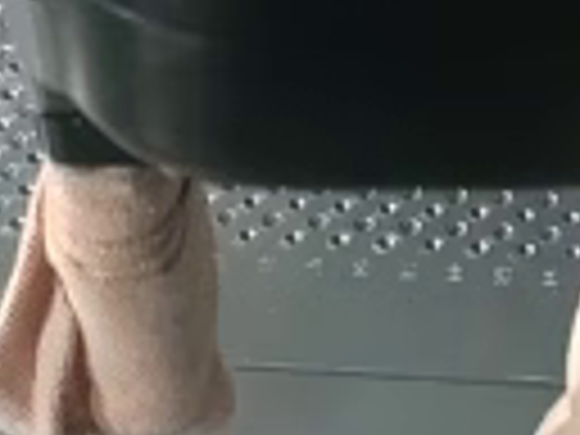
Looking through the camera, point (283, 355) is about 0.547m away.
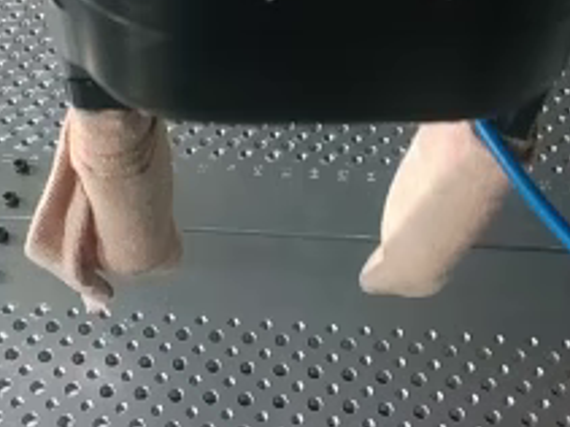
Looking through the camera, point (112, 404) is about 0.464m away.
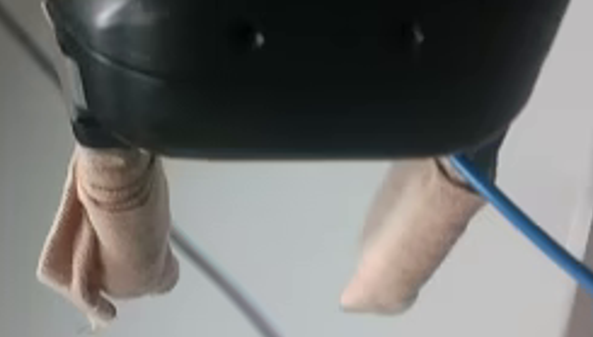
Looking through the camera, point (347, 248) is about 1.201m away.
